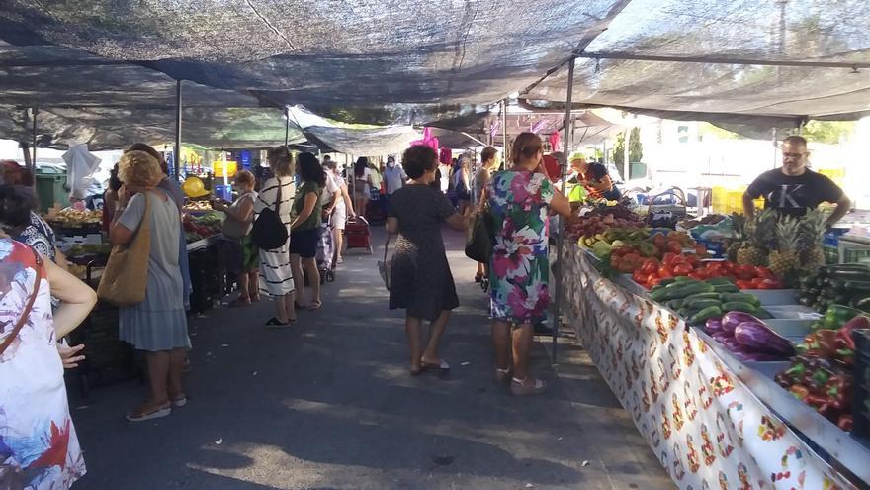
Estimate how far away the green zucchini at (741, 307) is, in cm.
368.2
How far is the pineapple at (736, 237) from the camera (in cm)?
549.6
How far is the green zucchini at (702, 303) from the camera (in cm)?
372.5
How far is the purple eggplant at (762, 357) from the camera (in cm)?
307.2
